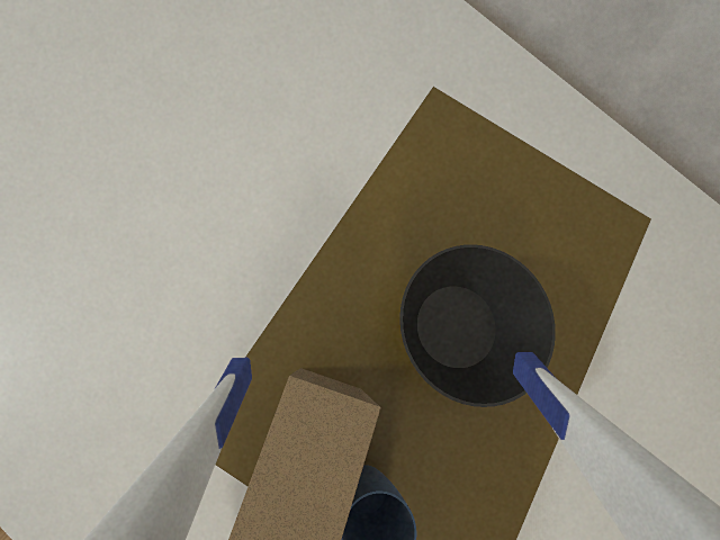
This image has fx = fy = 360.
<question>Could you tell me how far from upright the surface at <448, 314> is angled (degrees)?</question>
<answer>90</answer>
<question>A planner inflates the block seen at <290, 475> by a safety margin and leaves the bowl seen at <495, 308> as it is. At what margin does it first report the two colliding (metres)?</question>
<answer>0.04</answer>
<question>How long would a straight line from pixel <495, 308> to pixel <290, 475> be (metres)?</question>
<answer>0.24</answer>
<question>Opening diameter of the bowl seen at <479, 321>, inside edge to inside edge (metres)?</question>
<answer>0.13</answer>
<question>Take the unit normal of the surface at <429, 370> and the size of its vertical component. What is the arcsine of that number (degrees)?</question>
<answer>27</answer>
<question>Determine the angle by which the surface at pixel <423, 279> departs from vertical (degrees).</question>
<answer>26</answer>
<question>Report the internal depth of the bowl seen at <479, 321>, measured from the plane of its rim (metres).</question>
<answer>0.05</answer>
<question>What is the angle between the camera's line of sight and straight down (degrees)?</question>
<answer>14</answer>
